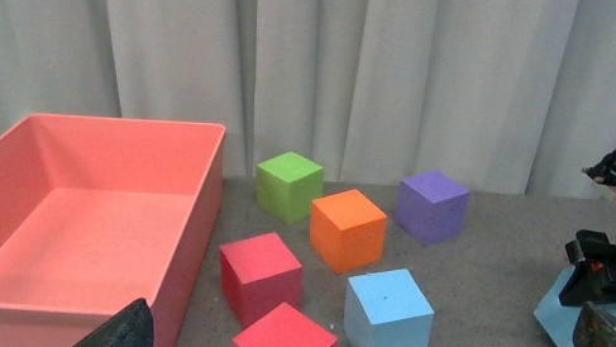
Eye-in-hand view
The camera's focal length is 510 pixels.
1. The resting block located at x=261, y=272: how far in front of the fingers, along the direction the hand points, in cm? Reply in plain English.
Looks like 29.3 centimetres.
2. How far must I translate sideways so my jaws align with the resting block located at x=261, y=272, in cm? Reply in plain English.
Roughly 5.6 centimetres to the left for the resting block located at x=261, y=272.
